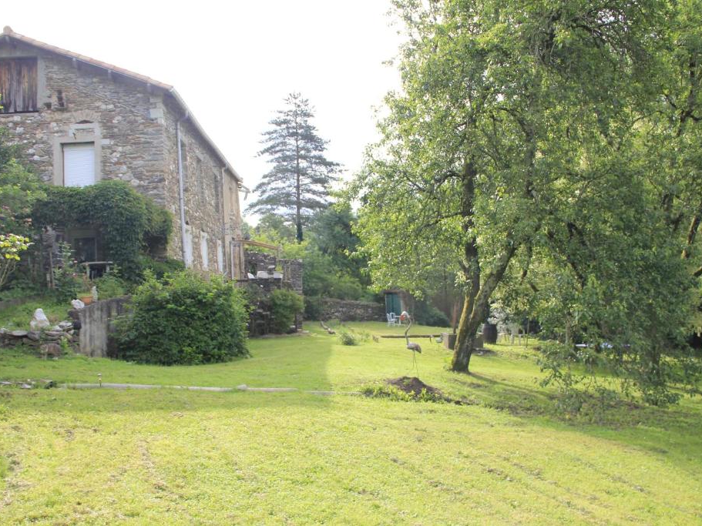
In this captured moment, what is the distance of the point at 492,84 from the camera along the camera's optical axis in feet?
34.2

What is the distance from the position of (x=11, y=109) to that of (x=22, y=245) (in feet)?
41.9

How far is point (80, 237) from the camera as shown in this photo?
16095mm

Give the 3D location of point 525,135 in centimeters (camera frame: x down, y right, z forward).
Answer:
(-232, 319, 1045)

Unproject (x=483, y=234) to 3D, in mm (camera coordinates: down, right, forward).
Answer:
(-482, 2239, 9665)

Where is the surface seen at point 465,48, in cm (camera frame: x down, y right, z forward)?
(-393, 210, 1044)

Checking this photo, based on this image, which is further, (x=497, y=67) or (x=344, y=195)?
(x=344, y=195)

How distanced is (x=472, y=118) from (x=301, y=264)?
16278 millimetres

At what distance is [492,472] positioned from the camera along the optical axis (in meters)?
6.01

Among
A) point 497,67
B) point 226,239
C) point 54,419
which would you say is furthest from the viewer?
point 226,239

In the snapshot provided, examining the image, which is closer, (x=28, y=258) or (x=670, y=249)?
(x=670, y=249)

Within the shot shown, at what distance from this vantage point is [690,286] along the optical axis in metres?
9.54

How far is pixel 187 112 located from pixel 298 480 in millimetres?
15049

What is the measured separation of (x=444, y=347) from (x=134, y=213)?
10447mm

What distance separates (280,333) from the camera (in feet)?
67.7

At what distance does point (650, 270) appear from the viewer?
911cm

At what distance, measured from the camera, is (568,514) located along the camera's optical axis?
5.11 metres

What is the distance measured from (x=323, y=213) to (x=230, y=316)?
74.7 ft

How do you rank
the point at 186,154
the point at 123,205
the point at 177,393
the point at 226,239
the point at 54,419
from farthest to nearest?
the point at 226,239
the point at 186,154
the point at 123,205
the point at 177,393
the point at 54,419

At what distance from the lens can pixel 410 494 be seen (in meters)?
5.13

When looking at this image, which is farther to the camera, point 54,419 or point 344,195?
point 344,195

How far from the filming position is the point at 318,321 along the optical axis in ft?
98.4

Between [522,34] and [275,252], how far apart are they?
19.7m
